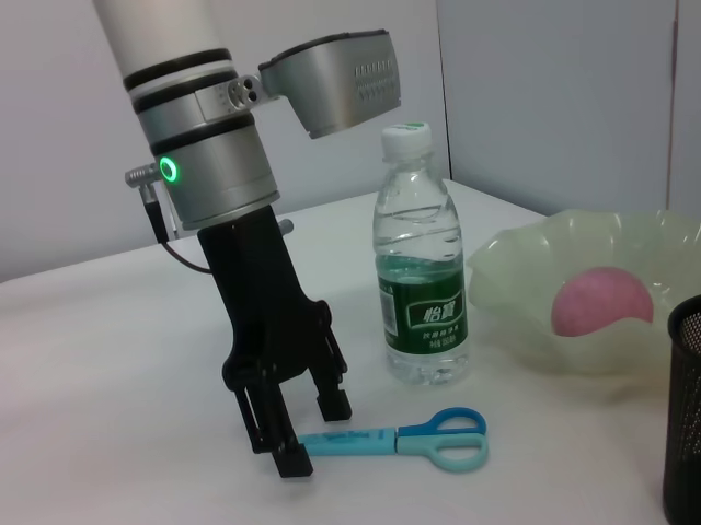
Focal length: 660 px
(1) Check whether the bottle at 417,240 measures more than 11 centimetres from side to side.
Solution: nope
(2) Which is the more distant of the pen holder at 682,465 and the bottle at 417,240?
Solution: the bottle
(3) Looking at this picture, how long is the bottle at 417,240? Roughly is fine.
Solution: 18 centimetres
